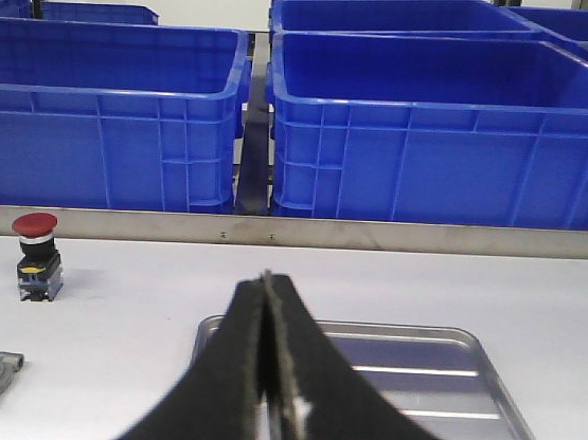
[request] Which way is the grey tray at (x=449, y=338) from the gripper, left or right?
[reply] I'm going with right.
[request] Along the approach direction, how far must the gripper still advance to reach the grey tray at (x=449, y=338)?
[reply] Roughly 27.1 cm.
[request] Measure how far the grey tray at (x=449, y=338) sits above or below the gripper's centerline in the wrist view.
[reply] Moving 21.6 cm down aligns it.
